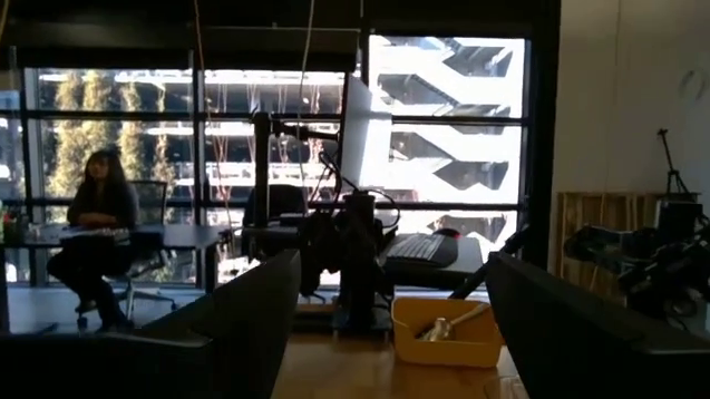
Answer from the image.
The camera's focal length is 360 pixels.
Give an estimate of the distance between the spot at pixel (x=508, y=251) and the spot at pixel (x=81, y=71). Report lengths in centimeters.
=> 417.1
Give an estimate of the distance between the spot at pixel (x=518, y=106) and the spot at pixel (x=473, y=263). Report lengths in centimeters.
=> 287.7
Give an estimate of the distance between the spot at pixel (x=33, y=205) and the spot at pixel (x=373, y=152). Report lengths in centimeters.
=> 385.0
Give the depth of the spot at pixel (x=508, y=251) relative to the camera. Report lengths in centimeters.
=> 74.2
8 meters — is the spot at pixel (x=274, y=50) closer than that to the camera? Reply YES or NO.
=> YES
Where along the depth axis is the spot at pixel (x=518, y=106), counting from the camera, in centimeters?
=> 346.3
